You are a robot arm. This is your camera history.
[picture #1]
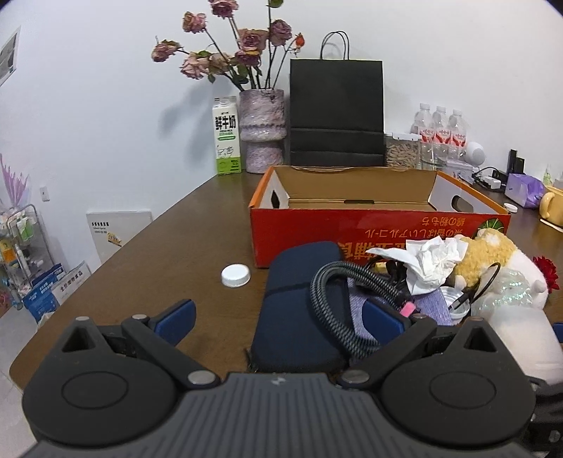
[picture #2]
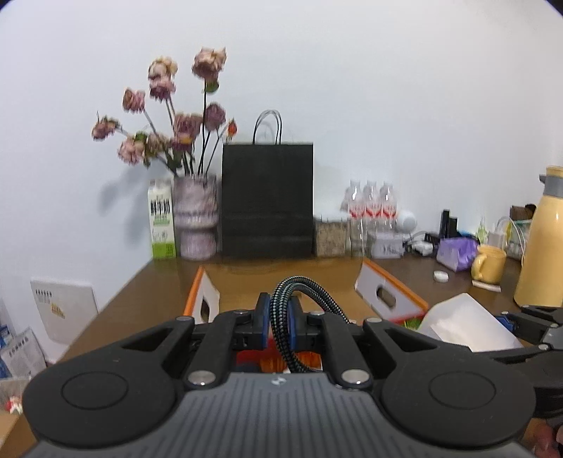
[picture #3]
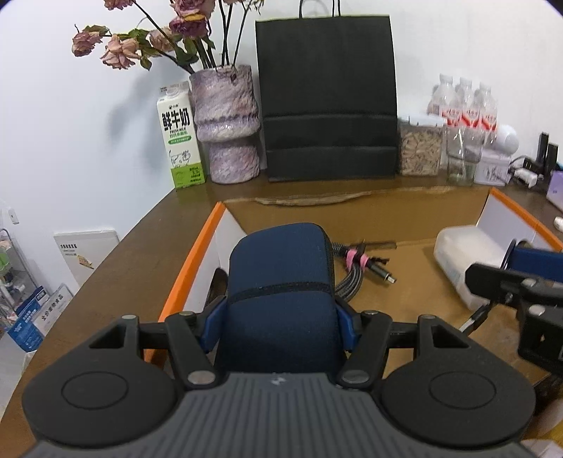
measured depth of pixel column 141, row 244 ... 36.1 centimeters
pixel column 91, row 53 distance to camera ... 47.0 centimeters
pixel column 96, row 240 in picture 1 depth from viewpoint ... 109.9 centimeters
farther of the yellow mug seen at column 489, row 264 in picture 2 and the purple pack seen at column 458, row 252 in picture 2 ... the purple pack
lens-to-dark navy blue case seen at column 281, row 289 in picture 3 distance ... 13.5 centimeters
